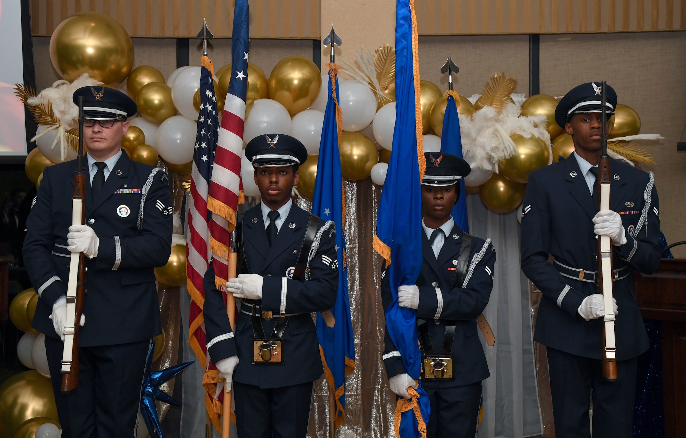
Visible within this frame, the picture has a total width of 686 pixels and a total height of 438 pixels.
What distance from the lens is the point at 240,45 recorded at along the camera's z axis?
289 cm

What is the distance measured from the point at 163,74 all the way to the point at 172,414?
2.54 meters

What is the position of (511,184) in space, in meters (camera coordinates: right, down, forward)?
(1.05, -0.22, 3.79)

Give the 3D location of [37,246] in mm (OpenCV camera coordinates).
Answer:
(-1230, 112, 2439)

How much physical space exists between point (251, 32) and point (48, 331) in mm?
2962

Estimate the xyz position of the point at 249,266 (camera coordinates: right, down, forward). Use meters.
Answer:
(-0.39, 0.20, 2.52)

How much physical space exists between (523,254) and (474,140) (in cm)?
117

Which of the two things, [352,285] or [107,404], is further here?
[352,285]

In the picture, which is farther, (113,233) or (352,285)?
(352,285)

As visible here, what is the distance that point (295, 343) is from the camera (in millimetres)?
2471

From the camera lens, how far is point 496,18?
15.4 feet

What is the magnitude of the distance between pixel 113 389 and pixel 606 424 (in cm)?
198

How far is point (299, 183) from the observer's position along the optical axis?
12.1 feet

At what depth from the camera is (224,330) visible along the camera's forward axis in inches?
95.6

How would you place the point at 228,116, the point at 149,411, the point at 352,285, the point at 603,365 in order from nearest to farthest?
the point at 603,365, the point at 228,116, the point at 149,411, the point at 352,285

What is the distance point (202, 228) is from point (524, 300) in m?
2.26

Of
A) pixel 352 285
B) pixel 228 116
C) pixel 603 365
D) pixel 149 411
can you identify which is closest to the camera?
pixel 603 365

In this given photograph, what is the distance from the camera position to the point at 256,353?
2.42 metres

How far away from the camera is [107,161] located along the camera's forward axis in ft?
8.48

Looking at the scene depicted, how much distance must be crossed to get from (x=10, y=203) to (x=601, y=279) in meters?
3.98

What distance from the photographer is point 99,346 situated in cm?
242

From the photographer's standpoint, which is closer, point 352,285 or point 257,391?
point 257,391

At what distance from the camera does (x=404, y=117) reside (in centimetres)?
264
